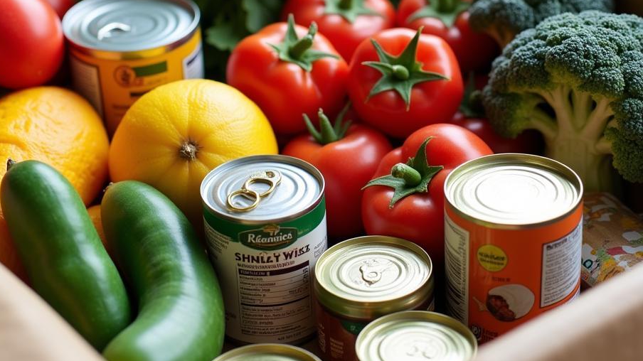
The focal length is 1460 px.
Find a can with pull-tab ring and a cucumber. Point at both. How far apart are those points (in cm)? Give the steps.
Can with pull-tab ring: at (266, 244), depth ~ 74.3 cm
Cucumber: at (163, 295), depth ~ 73.1 cm
Offset in the image plane ~ 5.7 cm
Depth offset = 74.3 - 73.1 = 1.2 cm
Distance = sqrt(offset in the image plane**2 + depth offset**2) = sqrt(5.7**2 + 1.2**2) = 5.8 cm
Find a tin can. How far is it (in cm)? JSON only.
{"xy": [511, 239], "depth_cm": 70.8}
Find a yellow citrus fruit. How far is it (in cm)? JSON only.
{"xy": [20, 141], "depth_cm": 83.5}
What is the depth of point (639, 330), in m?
0.643
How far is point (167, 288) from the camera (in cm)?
73.4
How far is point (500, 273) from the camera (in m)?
0.718
